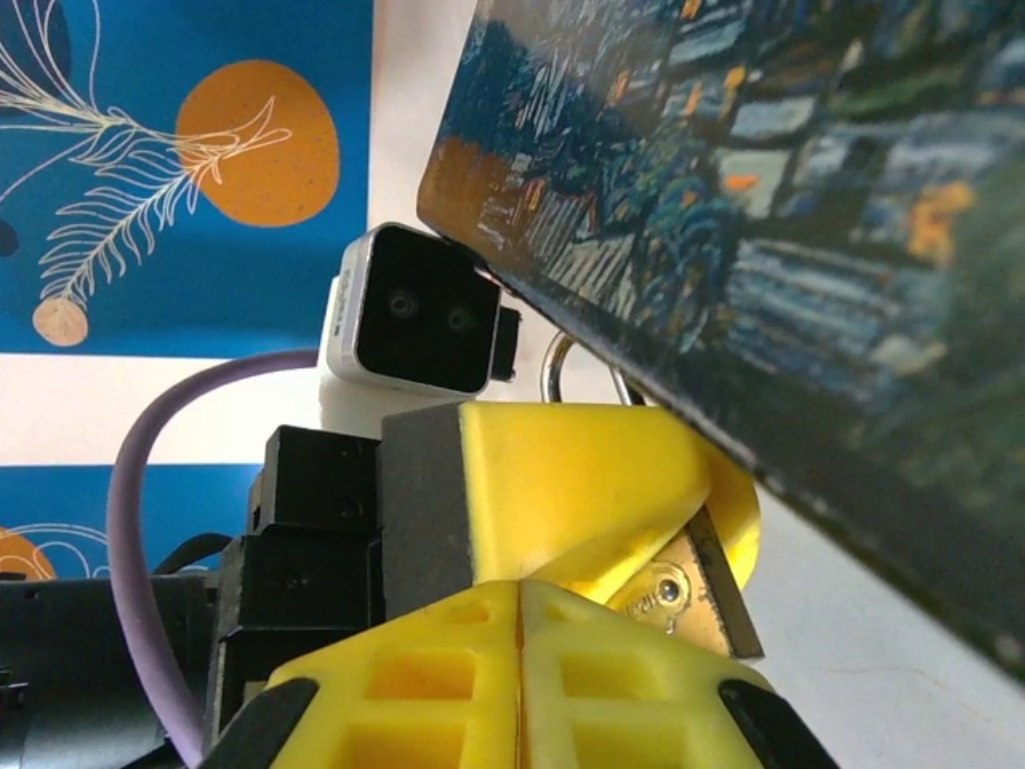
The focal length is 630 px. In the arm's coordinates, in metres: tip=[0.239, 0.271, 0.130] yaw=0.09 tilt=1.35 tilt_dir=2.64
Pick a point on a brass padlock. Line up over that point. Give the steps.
Brass padlock: pixel (702, 590)
Spot straight below the gripper: (639, 602)
Offset right in the image ≈ 0.007 m
Offset up in the image ≈ 0.002 m
Image right, in the arm's axes = (cos(yaw), sin(yaw)) = (cos(0.09), sin(0.09)) = (0.996, 0.090)
Image up, in the arm's axes = (-sin(yaw), cos(yaw)) = (-0.090, 0.996)
Move = offset right · image right + offset up · image up = 0.007 · (0.996, 0.090) + 0.002 · (-0.090, 0.996) = (0.007, 0.003) m
Target = tip + move = (0.239, 0.271) + (0.007, 0.003) = (0.246, 0.274) m
Length of the move = √(0.007² + 0.003²) = 0.008 m
Lined up before moving (within 0.02 m)? 0.008 < 0.02, so yes
